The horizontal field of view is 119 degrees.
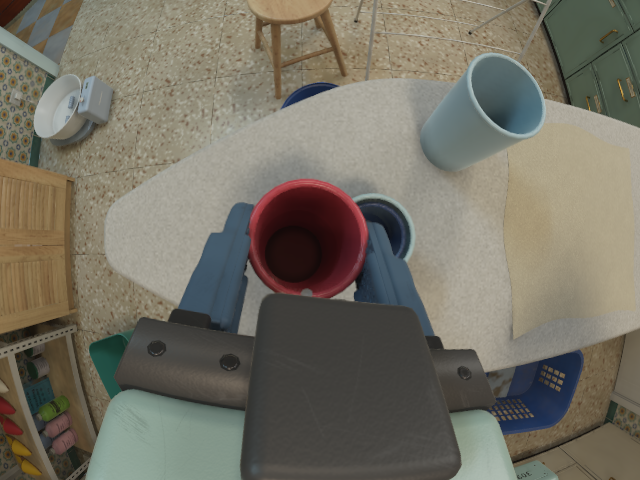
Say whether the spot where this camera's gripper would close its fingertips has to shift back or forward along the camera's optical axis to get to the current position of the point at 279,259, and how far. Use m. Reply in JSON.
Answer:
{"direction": "forward", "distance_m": 0.054}

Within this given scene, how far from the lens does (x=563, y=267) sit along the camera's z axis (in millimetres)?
327

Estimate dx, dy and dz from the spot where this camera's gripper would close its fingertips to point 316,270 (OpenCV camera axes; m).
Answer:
(0.005, 0.024, 0.058)

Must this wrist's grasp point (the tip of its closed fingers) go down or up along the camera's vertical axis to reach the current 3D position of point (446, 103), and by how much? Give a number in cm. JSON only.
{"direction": "up", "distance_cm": 11.9}

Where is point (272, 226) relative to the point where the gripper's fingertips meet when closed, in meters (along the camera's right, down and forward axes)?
(-0.023, -0.006, 0.038)

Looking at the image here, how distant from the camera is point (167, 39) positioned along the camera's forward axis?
1230 millimetres

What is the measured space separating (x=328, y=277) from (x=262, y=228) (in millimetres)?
47

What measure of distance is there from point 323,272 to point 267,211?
64 mm

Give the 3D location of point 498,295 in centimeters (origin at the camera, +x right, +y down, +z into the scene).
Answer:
(21.9, 6.8, 32.9)

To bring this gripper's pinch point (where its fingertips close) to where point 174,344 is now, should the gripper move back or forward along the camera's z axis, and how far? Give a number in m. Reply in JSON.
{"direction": "back", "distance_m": 0.094}

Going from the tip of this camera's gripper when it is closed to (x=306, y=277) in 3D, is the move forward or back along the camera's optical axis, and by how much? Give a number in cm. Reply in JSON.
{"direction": "forward", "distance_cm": 5.6}

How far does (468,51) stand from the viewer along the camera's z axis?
1205mm

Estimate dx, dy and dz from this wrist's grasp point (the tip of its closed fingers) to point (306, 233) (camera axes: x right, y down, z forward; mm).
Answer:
(-2, -2, 60)

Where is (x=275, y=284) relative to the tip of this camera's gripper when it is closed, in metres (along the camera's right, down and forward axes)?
(-0.012, 0.022, -0.024)

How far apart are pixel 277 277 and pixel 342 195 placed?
9.0 cm

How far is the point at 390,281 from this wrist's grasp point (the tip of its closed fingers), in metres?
0.06

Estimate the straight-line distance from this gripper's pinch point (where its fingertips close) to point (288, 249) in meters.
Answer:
0.06

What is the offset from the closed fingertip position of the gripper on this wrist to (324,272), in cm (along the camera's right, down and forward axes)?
(1.0, 2.3, 3.7)

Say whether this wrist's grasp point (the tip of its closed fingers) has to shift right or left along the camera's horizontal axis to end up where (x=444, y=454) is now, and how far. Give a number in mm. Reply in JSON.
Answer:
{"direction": "right", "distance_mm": 25}

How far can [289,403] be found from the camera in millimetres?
38
